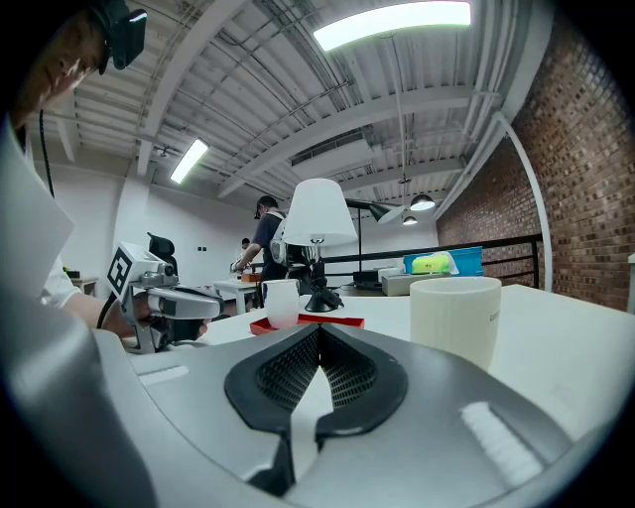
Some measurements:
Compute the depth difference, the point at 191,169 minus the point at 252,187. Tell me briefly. -1.10m, approximately.
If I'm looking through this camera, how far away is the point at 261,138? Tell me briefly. Close to 2.12m.
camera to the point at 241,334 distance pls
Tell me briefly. Depth: 0.25m.
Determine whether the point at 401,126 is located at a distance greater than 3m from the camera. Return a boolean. false
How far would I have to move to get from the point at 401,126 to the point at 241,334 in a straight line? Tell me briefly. The distance is about 2.50m.
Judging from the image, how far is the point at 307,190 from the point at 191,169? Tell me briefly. The distance is about 3.78m.
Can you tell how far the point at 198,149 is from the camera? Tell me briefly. Maybe 1.43m.
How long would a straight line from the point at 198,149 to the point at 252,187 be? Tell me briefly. Roughly 2.13m in a straight line.
